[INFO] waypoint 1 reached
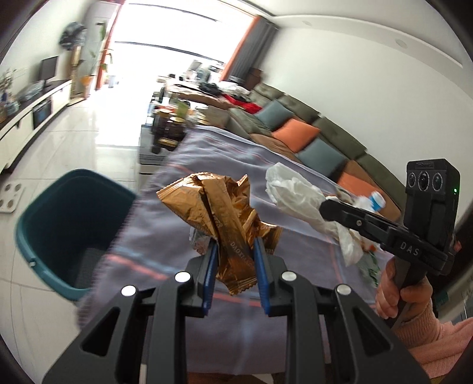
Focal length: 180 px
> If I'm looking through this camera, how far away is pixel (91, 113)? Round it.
1.6 metres
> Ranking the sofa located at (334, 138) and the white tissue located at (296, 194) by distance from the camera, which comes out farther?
The sofa
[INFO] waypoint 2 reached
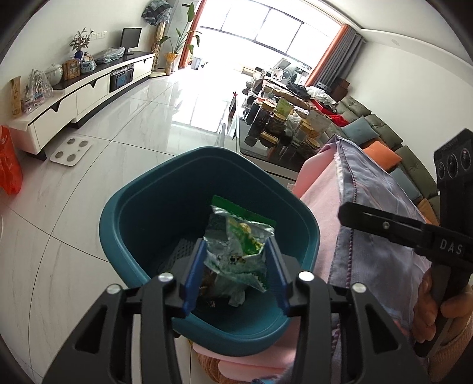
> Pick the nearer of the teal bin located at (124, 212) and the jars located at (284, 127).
The teal bin
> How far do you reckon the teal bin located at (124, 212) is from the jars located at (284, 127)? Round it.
1.0 metres
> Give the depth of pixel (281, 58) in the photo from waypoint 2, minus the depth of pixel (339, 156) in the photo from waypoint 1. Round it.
1.2 metres
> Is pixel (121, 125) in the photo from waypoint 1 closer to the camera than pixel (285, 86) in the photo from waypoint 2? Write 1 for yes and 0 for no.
1
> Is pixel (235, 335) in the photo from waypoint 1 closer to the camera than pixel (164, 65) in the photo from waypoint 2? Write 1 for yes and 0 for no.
1
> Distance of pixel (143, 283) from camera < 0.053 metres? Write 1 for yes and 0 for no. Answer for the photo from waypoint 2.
0
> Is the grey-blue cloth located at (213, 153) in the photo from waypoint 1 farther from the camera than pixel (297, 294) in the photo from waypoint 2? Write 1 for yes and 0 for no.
1
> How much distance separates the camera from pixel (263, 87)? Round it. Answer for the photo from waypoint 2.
1.5 metres
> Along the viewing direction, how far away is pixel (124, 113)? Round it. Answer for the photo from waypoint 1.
1.9 metres
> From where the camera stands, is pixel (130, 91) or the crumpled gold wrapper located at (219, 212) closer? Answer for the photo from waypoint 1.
The crumpled gold wrapper located at (219, 212)
